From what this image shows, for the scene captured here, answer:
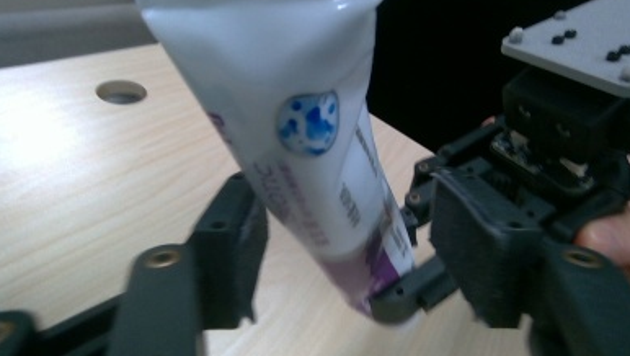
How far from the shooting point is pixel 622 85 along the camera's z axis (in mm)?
119

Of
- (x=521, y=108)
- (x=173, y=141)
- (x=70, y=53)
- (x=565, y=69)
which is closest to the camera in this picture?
(x=565, y=69)

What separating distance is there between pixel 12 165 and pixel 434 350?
0.36 m

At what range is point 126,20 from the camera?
1.79 metres

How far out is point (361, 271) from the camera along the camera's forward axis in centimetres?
13.0

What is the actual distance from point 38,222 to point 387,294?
25.5 centimetres

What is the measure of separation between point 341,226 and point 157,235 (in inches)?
8.46

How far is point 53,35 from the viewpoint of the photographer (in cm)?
150.1

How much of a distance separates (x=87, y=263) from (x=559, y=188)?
11.18 inches

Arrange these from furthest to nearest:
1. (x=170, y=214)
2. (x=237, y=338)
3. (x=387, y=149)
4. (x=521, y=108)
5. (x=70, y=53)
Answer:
(x=70, y=53)
(x=387, y=149)
(x=170, y=214)
(x=237, y=338)
(x=521, y=108)

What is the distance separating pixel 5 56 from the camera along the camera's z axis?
1307 mm

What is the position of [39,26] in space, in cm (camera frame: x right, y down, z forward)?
(-118.2, -64.9, 150.5)

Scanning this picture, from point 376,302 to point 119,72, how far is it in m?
0.41

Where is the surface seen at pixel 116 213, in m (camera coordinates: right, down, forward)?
(-0.156, 0.028, 0.279)

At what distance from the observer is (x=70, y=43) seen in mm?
1501

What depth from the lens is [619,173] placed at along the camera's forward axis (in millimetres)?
156

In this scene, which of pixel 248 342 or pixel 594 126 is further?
pixel 248 342

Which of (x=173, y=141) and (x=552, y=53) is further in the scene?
(x=173, y=141)

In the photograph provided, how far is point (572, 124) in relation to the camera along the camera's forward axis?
139mm

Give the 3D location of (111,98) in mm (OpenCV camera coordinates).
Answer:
(-219, -85, 379)

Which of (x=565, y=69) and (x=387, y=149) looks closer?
(x=565, y=69)

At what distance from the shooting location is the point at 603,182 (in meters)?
0.15

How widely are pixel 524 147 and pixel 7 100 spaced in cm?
42.8
